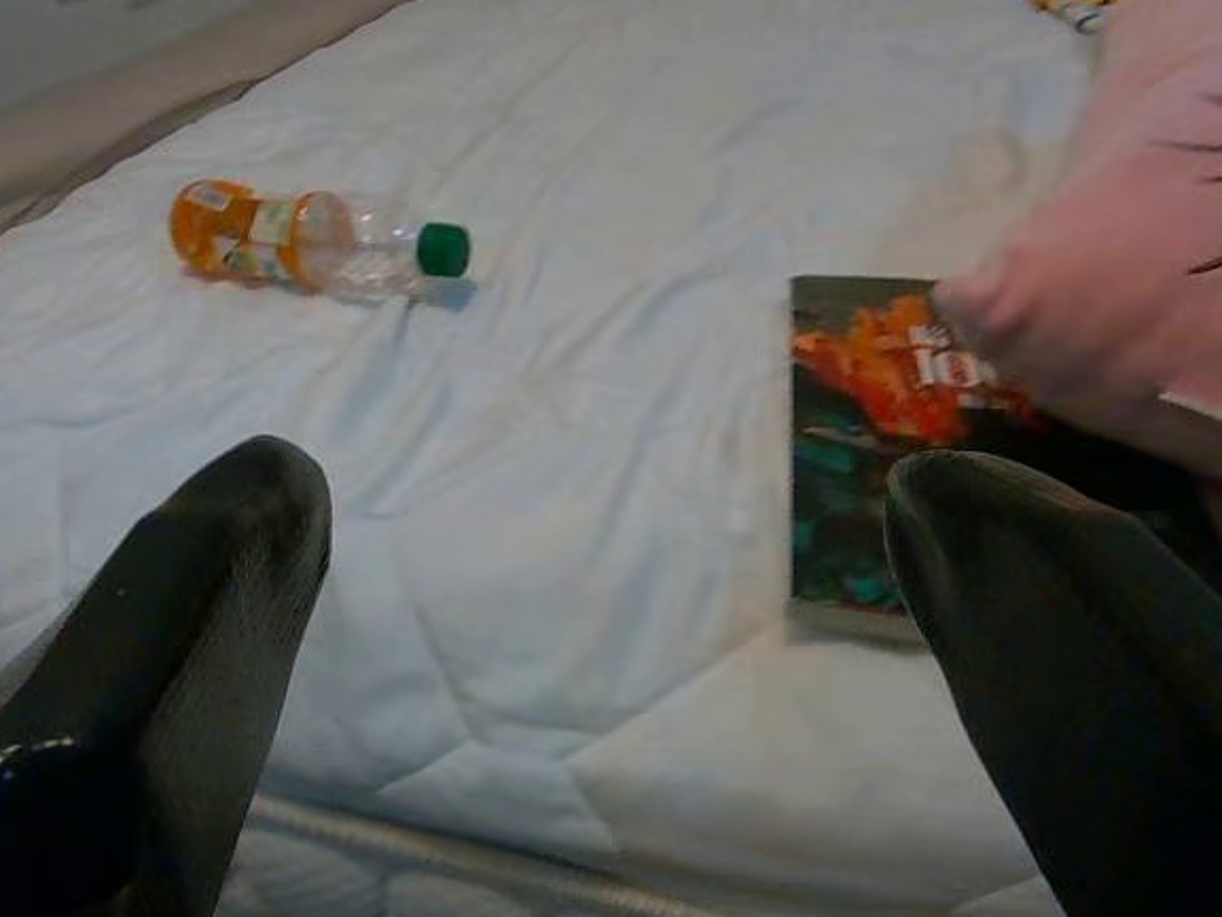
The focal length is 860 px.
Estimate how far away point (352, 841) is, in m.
0.332
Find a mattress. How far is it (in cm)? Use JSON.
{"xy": [555, 663], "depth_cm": 30.7}
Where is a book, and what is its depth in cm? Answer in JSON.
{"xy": [890, 388], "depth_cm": 36.0}
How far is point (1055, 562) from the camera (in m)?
0.072
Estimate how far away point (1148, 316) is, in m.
0.261
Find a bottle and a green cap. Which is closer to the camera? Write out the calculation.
Bottle: pixel (344, 244), depth ≈ 51.0 cm
Green cap: pixel (443, 244), depth ≈ 46.3 cm
Comparison: 46.3 < 51.0
Closer to the camera: green cap
